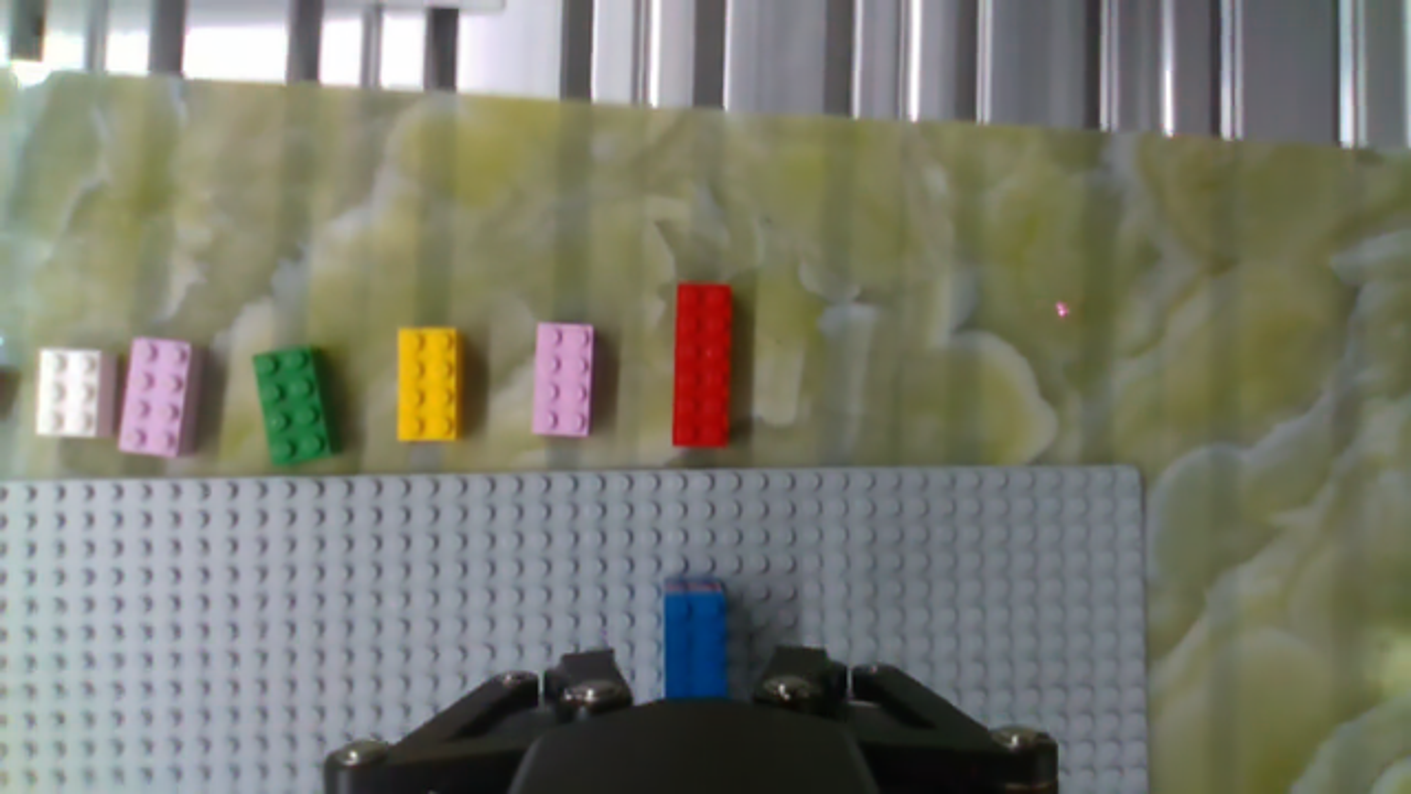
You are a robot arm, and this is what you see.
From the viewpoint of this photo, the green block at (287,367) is 0.276 m away.
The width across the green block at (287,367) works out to 0.017 m.
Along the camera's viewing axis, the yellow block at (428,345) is 0.278 m out.
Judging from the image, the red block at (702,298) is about 0.046 m long.
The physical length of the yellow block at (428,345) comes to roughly 0.031 m.
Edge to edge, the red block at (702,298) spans 0.015 m.
